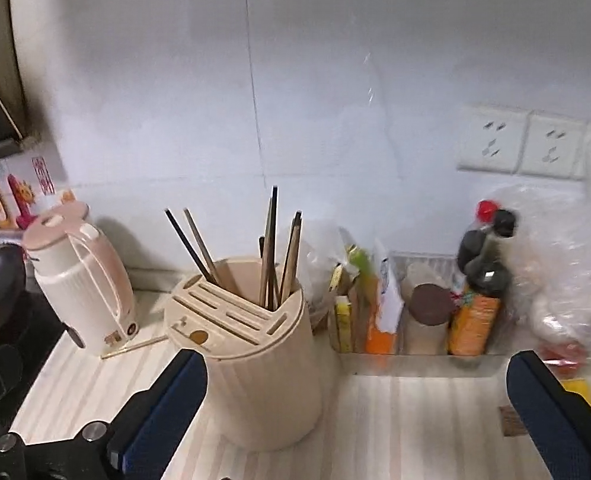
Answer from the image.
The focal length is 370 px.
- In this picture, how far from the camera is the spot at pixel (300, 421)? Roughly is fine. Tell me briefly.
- Estimated at 40 cm.
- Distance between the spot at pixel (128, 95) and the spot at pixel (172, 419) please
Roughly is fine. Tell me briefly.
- Best guess: 51 cm.
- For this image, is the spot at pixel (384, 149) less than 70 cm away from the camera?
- Yes
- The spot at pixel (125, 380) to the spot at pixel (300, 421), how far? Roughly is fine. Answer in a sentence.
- It comes to 31 cm.
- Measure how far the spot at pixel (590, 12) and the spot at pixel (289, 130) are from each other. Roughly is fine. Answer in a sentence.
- The distance is about 43 cm.
